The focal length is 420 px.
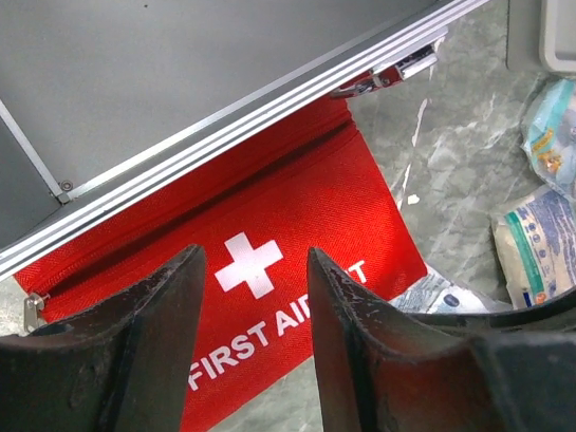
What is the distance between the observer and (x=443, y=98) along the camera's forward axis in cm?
26.6

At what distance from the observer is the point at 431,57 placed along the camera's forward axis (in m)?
0.120

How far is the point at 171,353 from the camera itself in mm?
108

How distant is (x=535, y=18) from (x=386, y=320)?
0.255m

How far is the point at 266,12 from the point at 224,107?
0.054 metres

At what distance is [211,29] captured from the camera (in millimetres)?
205

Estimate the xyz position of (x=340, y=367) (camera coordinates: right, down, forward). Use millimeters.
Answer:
(10, 30, 83)

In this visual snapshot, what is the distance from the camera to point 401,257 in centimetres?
24.6

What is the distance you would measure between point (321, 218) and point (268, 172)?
0.128 feet

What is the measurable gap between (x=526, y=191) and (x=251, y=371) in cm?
23.1

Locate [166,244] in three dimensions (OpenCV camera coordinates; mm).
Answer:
(-59, 14, 199)

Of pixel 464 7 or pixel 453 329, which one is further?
pixel 453 329

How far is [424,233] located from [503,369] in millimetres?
251

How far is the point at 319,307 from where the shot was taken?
0.115 m

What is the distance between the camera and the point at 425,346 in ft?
0.212

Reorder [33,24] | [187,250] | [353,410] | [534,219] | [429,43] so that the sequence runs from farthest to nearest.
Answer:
1. [534,219]
2. [33,24]
3. [187,250]
4. [429,43]
5. [353,410]

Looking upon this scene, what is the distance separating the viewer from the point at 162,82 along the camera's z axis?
199 millimetres

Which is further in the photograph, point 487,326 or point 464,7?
point 487,326

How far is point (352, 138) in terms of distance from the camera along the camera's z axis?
223 millimetres

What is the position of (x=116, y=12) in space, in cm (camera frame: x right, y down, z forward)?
(-8.0, -9.6, 18.8)

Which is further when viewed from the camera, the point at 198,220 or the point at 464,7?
the point at 198,220

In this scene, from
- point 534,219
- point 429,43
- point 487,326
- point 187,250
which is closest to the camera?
point 429,43

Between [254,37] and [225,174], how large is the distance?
75 millimetres
